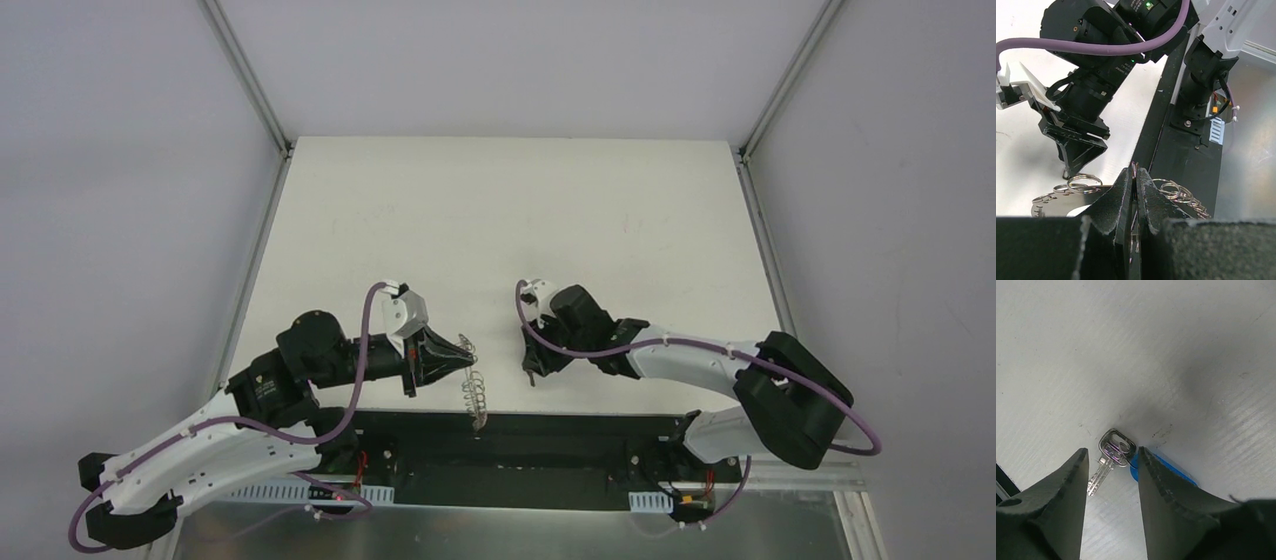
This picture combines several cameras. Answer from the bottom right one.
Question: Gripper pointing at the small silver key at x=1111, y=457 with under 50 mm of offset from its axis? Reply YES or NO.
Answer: YES.

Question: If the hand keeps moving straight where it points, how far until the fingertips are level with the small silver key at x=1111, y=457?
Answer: About 1 cm.

